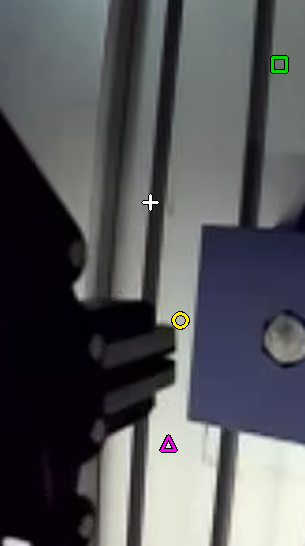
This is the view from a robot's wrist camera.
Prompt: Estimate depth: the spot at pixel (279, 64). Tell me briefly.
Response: Maybe 31.6 cm.

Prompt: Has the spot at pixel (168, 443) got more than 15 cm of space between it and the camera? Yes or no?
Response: Yes.

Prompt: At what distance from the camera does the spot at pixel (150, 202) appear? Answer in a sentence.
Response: It's roughly 35.8 cm from the lens.

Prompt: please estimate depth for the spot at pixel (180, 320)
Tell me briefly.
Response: About 34.9 cm from the camera.

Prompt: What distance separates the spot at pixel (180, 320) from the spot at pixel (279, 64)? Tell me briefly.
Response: ~13.1 cm

